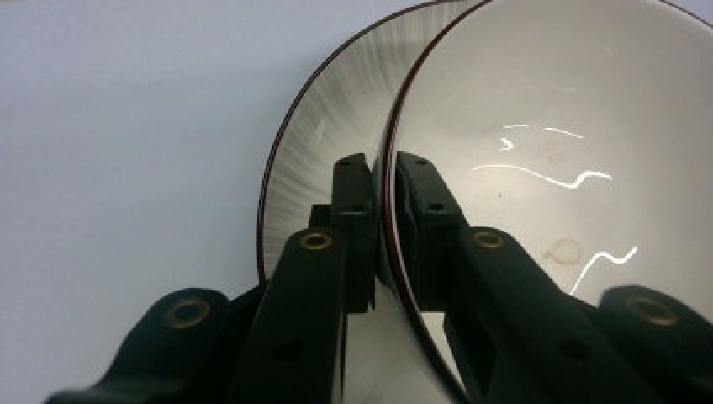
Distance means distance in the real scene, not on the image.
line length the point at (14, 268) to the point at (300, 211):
10.0 cm.
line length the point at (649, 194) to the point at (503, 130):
6.2 cm.
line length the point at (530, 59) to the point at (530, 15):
1.7 cm.
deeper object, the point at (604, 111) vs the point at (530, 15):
The point at (604, 111).
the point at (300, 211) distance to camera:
12.3 cm.
